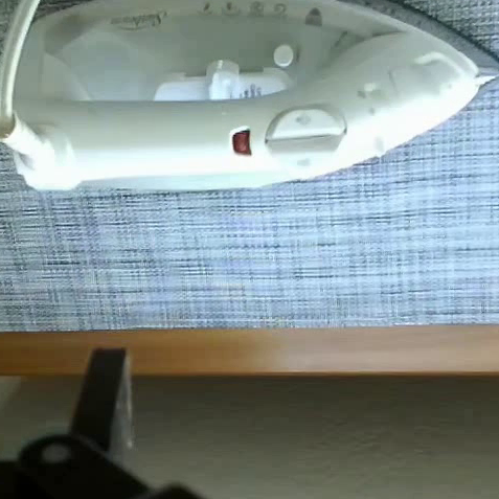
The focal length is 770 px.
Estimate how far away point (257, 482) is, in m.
0.522
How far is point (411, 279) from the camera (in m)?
0.481
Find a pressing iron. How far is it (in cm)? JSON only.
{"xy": [200, 83], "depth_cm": 38.8}
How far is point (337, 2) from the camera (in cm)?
35.3
